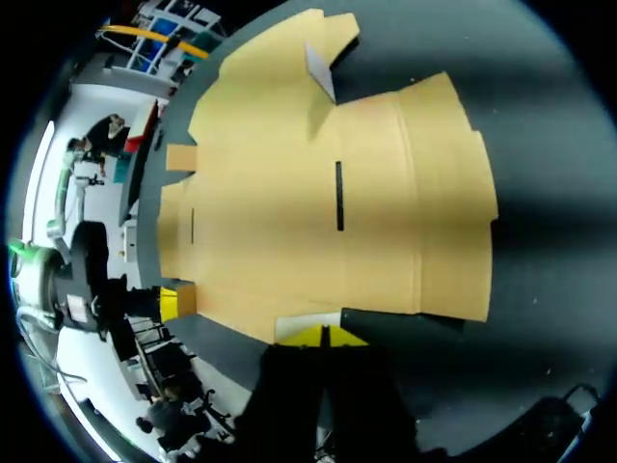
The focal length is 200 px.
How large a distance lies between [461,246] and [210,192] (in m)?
0.23

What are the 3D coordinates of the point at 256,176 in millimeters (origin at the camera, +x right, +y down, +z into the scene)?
(-54, -58, 152)

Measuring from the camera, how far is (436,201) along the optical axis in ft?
0.30

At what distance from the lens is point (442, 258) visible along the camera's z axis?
0.294 feet

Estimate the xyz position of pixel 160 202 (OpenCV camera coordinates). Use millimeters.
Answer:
(-317, -88, 294)

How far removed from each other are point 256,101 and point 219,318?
0.739 feet

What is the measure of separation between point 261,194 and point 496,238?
16.0 cm

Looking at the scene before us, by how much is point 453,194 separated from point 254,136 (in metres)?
0.17

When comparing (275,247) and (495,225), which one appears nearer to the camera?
(495,225)

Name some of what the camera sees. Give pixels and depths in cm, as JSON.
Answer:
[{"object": "box", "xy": [318, 213], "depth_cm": 12.5}]

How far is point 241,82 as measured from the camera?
0.17m

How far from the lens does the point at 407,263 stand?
9.9cm

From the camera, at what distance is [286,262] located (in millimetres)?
137

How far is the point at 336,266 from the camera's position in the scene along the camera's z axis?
0.12 metres

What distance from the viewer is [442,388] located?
87mm

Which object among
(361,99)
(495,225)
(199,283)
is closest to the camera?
(495,225)

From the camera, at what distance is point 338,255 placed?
0.388 ft
